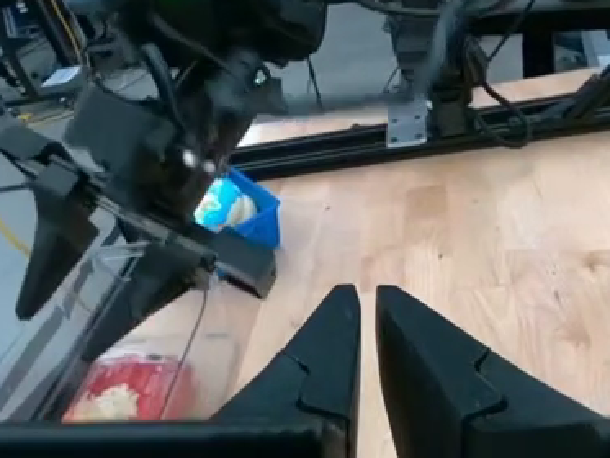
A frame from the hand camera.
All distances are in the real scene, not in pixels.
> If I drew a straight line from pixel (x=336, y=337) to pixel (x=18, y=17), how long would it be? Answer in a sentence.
distance from pixel (x=336, y=337) to pixel (x=18, y=17) is roughly 4.826 meters
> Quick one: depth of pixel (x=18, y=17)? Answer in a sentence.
The distance from the camera to pixel (x=18, y=17) is 4.036 meters.
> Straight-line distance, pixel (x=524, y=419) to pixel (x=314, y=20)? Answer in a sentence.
As the crow flies, pixel (x=524, y=419) to pixel (x=314, y=20) is 0.336 meters.
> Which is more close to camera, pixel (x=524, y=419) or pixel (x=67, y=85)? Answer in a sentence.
Of pixel (x=524, y=419) and pixel (x=67, y=85), the lower depth value goes to pixel (x=524, y=419).
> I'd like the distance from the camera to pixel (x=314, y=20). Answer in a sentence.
From where the picture was taken, pixel (x=314, y=20) is about 0.351 meters away.
